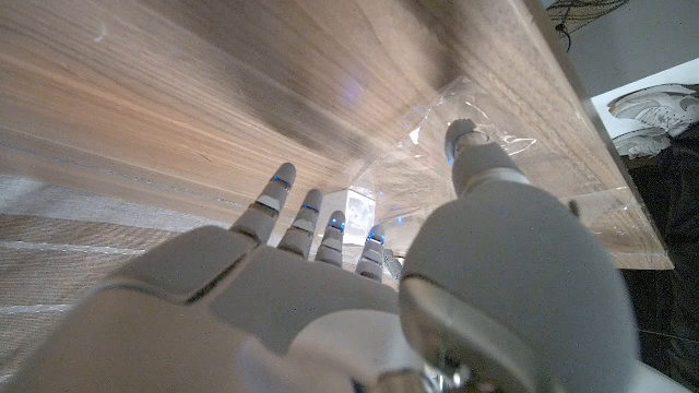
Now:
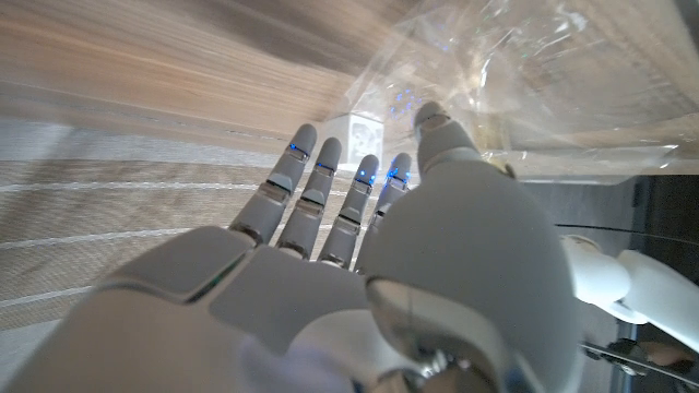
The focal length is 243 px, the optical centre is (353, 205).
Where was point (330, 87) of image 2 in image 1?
[337, 163]
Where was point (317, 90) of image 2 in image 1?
[325, 164]
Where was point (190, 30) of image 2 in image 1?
[237, 103]
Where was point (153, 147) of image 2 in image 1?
[127, 211]
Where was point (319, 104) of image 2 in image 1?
[322, 178]
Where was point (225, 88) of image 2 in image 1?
[240, 156]
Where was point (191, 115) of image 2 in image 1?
[190, 179]
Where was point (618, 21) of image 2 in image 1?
[561, 133]
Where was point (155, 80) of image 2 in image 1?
[175, 142]
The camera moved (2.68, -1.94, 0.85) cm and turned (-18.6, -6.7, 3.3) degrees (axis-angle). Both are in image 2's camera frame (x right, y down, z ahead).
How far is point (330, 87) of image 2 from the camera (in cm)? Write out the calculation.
Match in image 1: (337, 163)
Lens distortion: small, but non-square pixels can throw off triangulation
Depth ≈ 20.7 cm
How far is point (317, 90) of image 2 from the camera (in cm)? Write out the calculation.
Match in image 1: (325, 164)
Lens distortion: small, but non-square pixels can throw off triangulation
Depth ≈ 21.5 cm
